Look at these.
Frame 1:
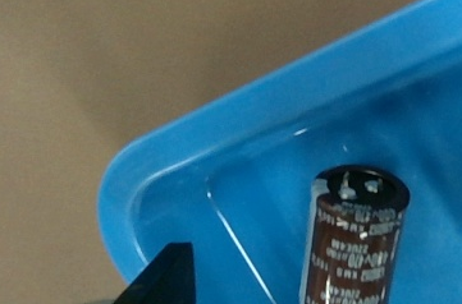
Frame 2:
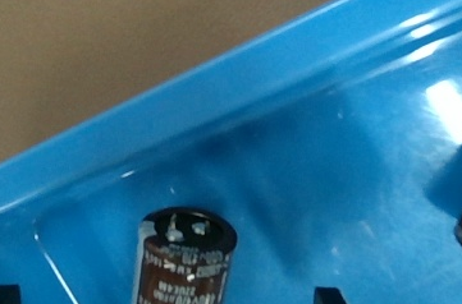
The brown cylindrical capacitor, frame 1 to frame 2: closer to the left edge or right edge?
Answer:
left edge
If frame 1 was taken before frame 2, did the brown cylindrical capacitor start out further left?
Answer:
no
